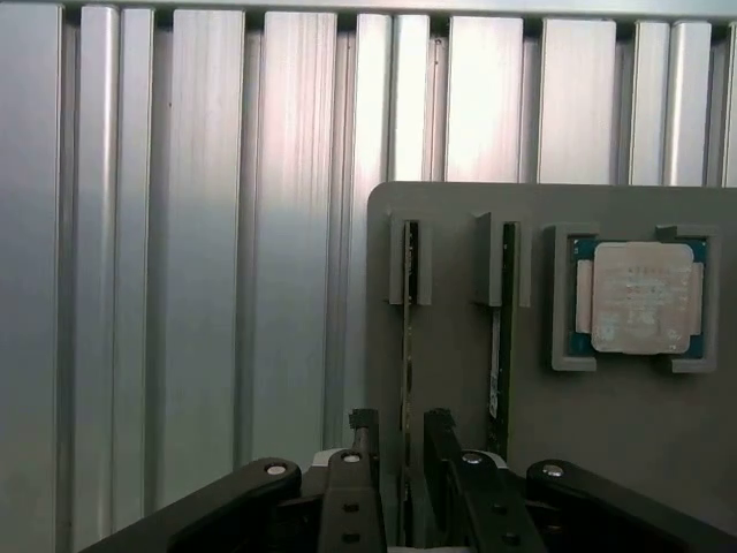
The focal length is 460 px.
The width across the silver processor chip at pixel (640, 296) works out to 4.3 centimetres.
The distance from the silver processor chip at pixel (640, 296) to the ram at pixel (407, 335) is 9.2 centimetres.
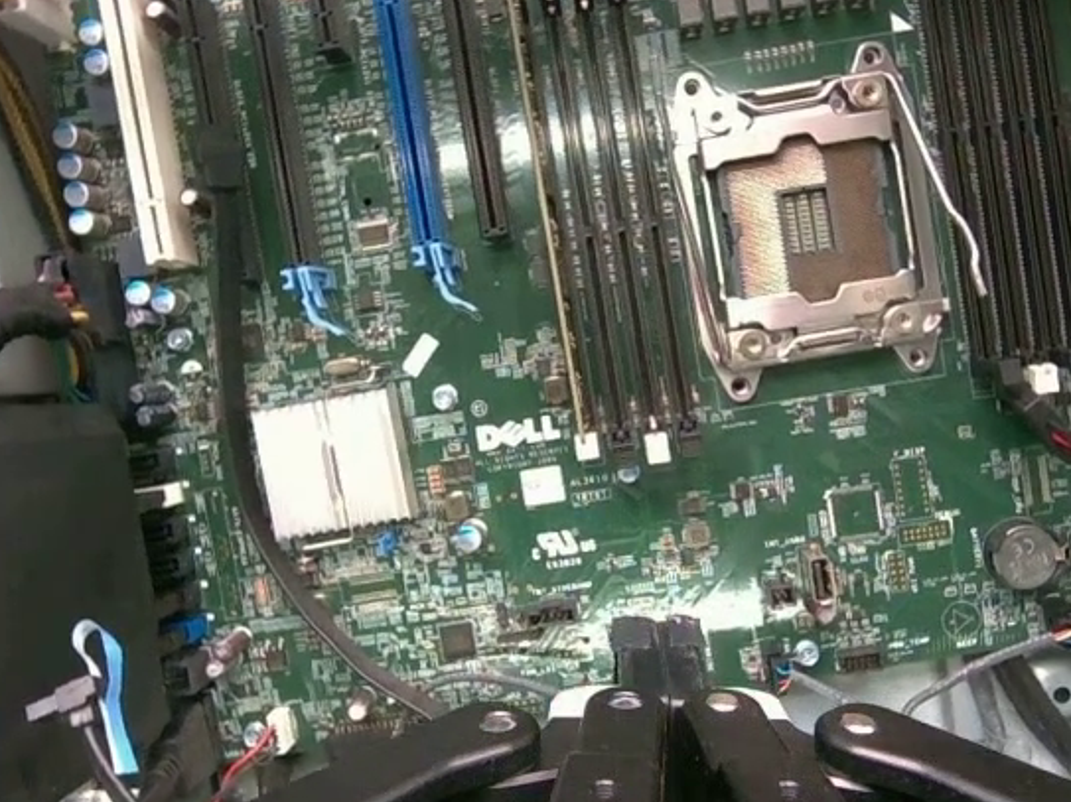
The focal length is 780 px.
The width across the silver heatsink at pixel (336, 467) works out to 4.6 centimetres.
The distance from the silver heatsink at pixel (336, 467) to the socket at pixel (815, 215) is 16.9 centimetres.
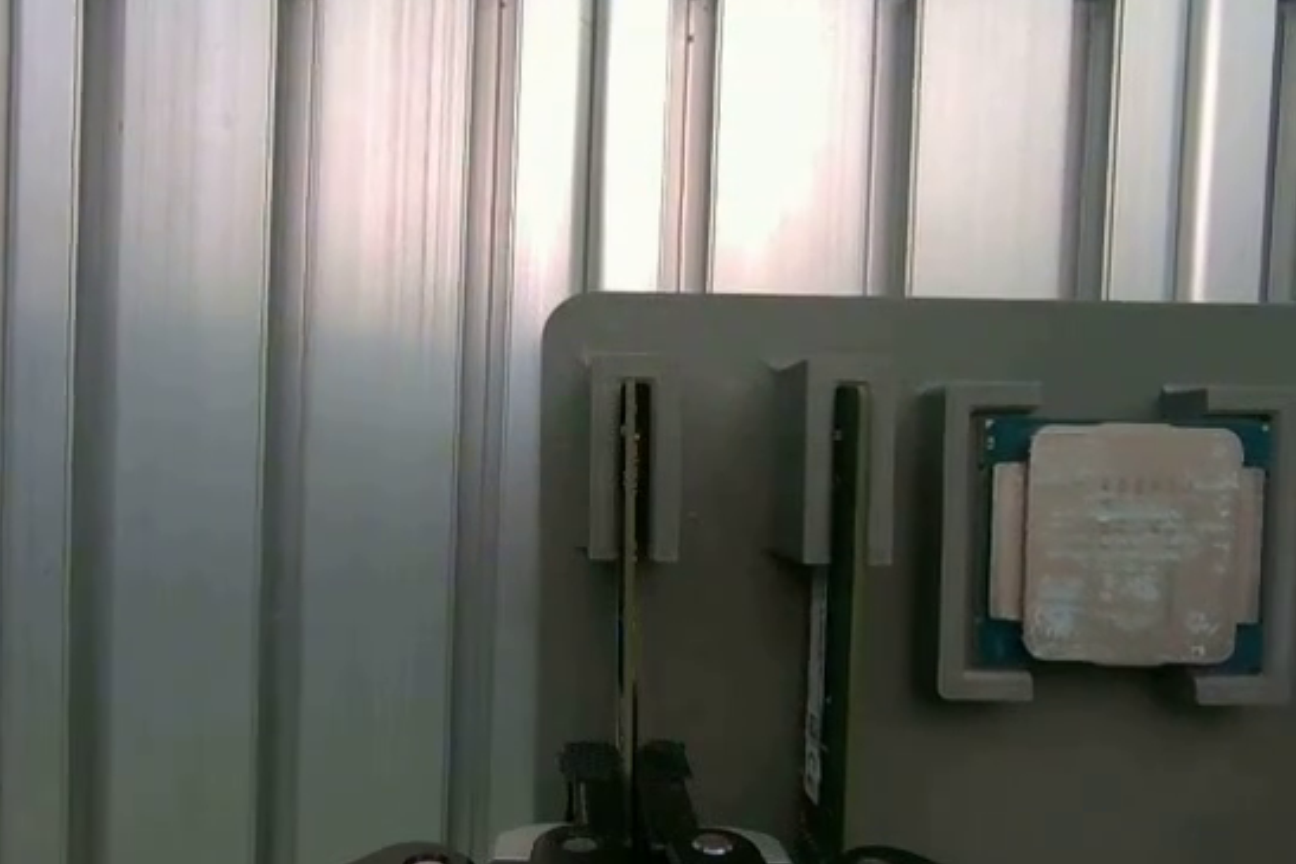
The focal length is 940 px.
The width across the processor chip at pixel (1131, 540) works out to 3.9 centimetres.
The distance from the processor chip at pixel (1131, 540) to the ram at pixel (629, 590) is 9.1 centimetres.
